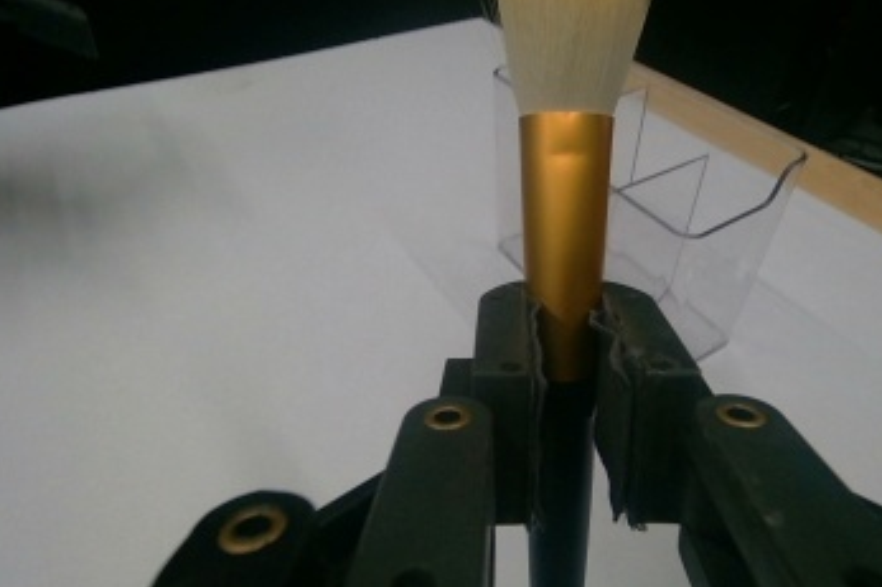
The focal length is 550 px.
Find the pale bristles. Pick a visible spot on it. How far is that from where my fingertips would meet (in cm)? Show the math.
Where the fingertips would meet: pixel (558, 326), depth ≈ 11.2 cm
Pale bristles: pixel (568, 39), depth ≈ 7.7 cm
Forward = object depth − fingertip depth = 7.7 − 11.2 = -3.5 cm
Right of the fingertips ≈ -0.1 cm
Down from the fingertips ≈ -4.2 cm
Straight-line distance = √(forward² + right² + down²) = √((-3.5)² + (-0.1)² + (-4.2)²) = 5.5 cm
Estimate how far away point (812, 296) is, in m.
0.297
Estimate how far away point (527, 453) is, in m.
0.074
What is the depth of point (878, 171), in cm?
171.1
